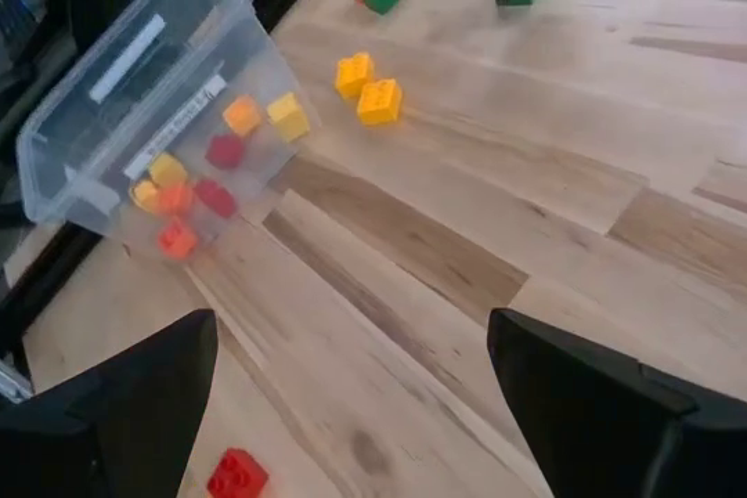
Question for the scene: gripper goes 20 centimeters ahead in its facing direction — is the yellow block located at (354,67) still beyond it?
[1] No [2] Yes
[2] Yes

what's the in-plane offset to the small yellow cube located at (379,104) from the tool tip's line
[1] left: 4 centimeters; up: 4 centimeters [2] right: 4 centimeters; up: 4 centimeters [3] left: 4 centimeters; down: 4 centimeters [4] right: 4 centimeters; down: 4 centimeters
[2] right: 4 centimeters; up: 4 centimeters

lateral delta fingertips to the red block located at (226,152)
[1] right: 9 centimeters [2] left: 9 centimeters
[2] left: 9 centimeters

Forward gap along the gripper's axis between gripper tips and the small yellow cube located at (379,104)?
[1] 31 centimeters [2] 52 centimeters [3] 85 centimeters
[1] 31 centimeters

Along the gripper frame's vertical axis, how far is the yellow block located at (354,67) from where the gripper points?
[1] down: 7 centimeters [2] up: 7 centimeters
[2] up: 7 centimeters

How far in front of the end effector tip, along its axis, is the red block located at (226,152)?
[1] 59 centimeters [2] 8 centimeters [3] 31 centimeters [4] 16 centimeters
[3] 31 centimeters

